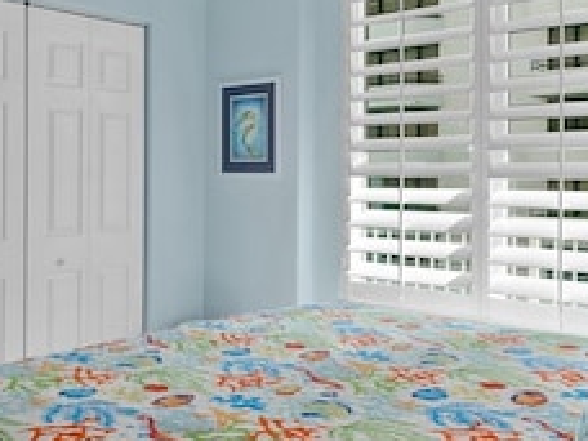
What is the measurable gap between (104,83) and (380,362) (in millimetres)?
2324

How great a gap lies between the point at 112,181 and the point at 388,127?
1.40 m

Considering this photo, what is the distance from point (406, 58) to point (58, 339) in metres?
2.13

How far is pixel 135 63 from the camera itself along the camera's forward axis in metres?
3.99

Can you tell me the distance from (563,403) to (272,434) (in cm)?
68

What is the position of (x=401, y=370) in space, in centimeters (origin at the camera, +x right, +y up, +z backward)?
(26, -38, -205)

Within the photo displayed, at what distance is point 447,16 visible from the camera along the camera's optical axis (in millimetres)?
3607

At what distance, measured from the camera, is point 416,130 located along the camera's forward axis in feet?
12.0

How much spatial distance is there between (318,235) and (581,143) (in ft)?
4.46

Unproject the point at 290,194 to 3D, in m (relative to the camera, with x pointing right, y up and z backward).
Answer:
(-0.04, 0.14, -4.01)

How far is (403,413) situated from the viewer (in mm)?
1698

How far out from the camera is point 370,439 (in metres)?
1.52

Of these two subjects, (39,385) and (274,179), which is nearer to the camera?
(39,385)

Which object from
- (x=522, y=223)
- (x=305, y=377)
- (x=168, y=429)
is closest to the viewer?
(x=168, y=429)

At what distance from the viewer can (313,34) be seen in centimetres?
398

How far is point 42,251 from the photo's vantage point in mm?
3580

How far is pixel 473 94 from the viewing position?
346 cm

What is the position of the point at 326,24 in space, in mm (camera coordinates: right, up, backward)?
(146, 1000, -3954)

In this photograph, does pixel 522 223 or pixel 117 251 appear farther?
pixel 117 251

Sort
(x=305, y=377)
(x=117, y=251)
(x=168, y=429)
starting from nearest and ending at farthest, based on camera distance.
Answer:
1. (x=168, y=429)
2. (x=305, y=377)
3. (x=117, y=251)

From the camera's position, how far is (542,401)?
180 centimetres

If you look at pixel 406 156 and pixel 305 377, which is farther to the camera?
pixel 406 156

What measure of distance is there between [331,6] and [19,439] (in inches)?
118
